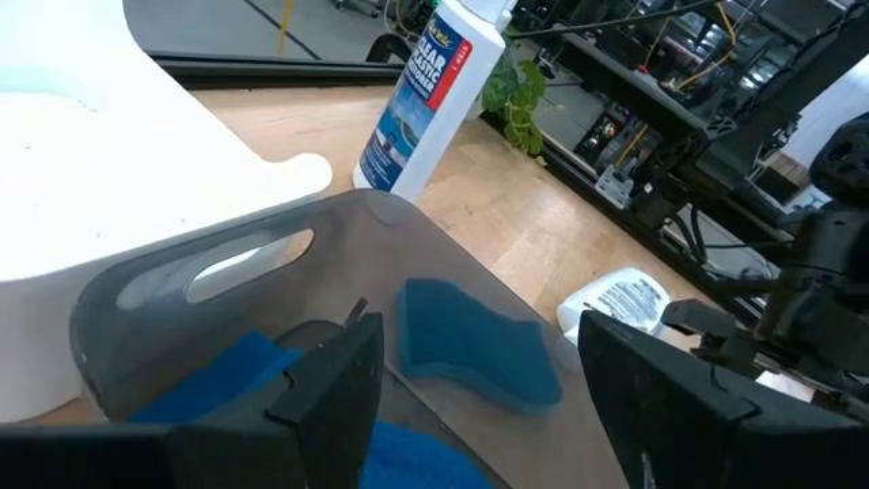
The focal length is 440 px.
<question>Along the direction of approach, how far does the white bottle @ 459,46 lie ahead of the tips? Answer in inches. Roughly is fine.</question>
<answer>about 8 inches</answer>
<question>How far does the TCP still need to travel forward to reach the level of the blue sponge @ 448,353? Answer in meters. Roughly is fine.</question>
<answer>about 0.12 meters</answer>
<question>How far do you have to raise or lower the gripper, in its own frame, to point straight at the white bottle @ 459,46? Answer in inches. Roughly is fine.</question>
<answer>up: 3 inches</answer>
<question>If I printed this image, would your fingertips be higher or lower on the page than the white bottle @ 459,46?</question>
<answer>lower</answer>
